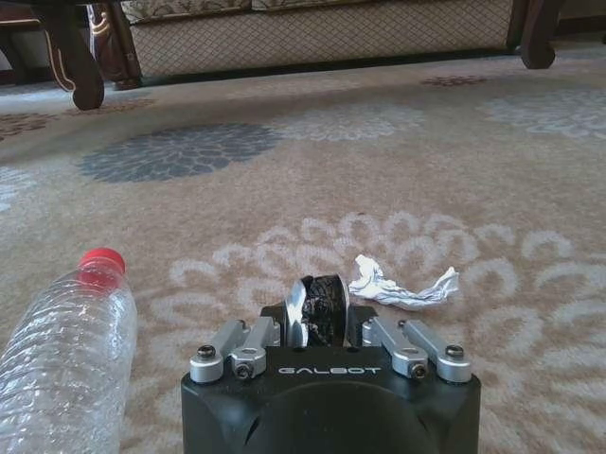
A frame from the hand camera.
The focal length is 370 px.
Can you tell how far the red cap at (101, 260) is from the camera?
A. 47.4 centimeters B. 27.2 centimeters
B.
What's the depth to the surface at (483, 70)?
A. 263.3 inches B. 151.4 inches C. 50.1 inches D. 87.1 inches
C.
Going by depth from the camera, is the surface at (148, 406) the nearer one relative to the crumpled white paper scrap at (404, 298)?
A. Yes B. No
A.
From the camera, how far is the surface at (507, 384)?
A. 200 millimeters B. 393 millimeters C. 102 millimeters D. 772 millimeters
A.
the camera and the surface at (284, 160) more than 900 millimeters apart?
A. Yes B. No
B.
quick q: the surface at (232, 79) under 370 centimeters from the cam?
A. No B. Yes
B.
